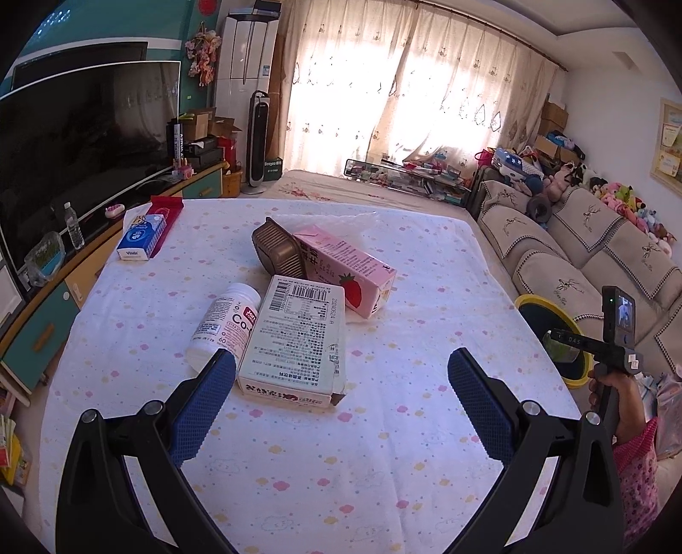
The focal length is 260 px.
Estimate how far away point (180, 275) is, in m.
0.279
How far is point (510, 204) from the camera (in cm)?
174.9
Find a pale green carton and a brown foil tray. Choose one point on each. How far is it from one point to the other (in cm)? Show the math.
Pale green carton: pixel (294, 341), depth: about 20.3 cm
Brown foil tray: pixel (277, 252), depth: about 25.5 cm
Offset in the image plane: about 8.1 cm
Depth offset = 25.5 - 20.3 = 5.2 cm
Total distance = sqrt(offset in the image plane^2 + depth offset^2) = sqrt(8.1^2 + 5.2^2) = 9.6 cm
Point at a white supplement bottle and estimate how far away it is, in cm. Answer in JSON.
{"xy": [224, 326], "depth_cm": 18.4}
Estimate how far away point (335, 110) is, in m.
2.295
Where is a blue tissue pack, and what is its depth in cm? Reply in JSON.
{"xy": [141, 237], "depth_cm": 28.0}
